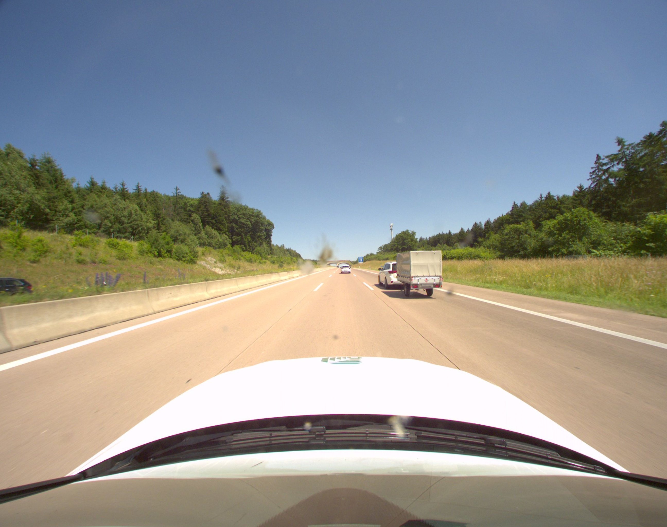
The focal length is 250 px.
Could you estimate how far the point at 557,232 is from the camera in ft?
123

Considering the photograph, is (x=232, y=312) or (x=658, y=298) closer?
(x=232, y=312)

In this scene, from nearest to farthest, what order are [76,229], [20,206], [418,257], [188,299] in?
[418,257], [188,299], [20,206], [76,229]

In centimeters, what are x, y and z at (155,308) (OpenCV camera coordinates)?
(-614, 154, 841)

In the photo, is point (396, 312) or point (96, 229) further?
point (96, 229)

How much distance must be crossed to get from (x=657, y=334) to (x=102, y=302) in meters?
12.9

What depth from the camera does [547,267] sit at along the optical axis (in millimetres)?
15288

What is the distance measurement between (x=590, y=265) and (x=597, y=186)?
199 ft

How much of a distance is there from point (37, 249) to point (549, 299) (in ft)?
156

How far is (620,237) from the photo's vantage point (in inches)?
1247

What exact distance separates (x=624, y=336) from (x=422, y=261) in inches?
213

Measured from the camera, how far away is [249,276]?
17412 millimetres

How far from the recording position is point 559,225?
37584mm

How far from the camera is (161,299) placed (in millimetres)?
8873

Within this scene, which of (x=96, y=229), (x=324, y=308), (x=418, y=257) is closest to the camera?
(x=324, y=308)

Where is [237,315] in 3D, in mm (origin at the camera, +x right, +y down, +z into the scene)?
(-3076, 1621, 7622)

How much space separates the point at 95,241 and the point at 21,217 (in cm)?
836

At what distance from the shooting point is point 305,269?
4431 cm

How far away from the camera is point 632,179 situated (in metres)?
50.0

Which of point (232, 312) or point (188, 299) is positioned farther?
point (188, 299)

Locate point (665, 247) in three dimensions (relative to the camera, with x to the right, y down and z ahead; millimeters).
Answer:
(25334, -1120, 19346)

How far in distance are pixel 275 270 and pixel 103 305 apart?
18.6 m

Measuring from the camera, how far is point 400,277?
13.4 m
